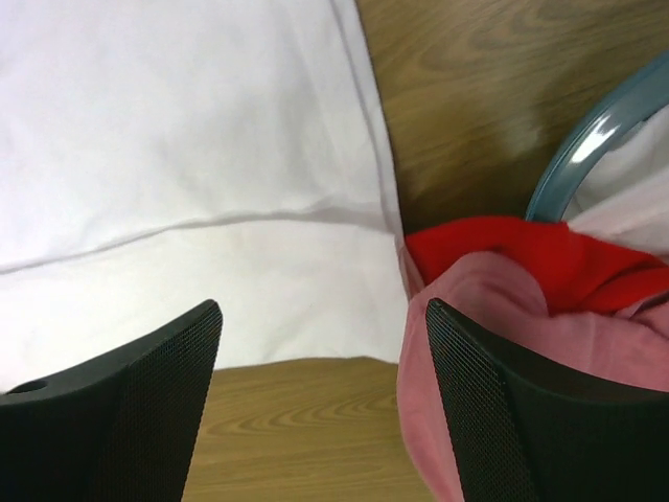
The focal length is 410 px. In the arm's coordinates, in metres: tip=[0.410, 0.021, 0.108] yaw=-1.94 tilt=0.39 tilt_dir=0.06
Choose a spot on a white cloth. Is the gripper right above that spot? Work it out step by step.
White cloth: at (195, 151)
Spot straight below the gripper: (354, 207)
Offset right in the image ~ -0.088 m
Offset up in the image ~ 0.029 m
Image right, in the arm's axes = (cos(yaw), sin(yaw)) = (cos(-1.94), sin(-1.94)) = (-0.361, -0.933)
Image up, in the arm's axes = (-sin(yaw), cos(yaw)) = (0.933, -0.361)
Move = offset right * image right + offset up * image up = -0.088 * (-0.361, -0.933) + 0.029 * (0.933, -0.361) = (0.059, 0.072) m
New position = tip + move = (0.410, 0.021) + (0.059, 0.072) = (0.469, 0.093) m
Distance to move = sqrt(0.059**2 + 0.072**2) = 0.093 m
Lined up (within 0.02 m)? 0.093 >= 0.02, so no
